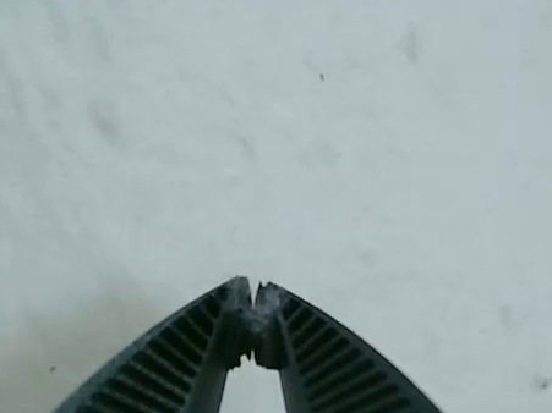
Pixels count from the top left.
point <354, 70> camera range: 24.6cm
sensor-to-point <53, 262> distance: 20.2cm
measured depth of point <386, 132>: 24.2cm
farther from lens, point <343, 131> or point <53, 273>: point <343, 131>
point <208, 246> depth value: 21.4cm
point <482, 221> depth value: 24.0cm
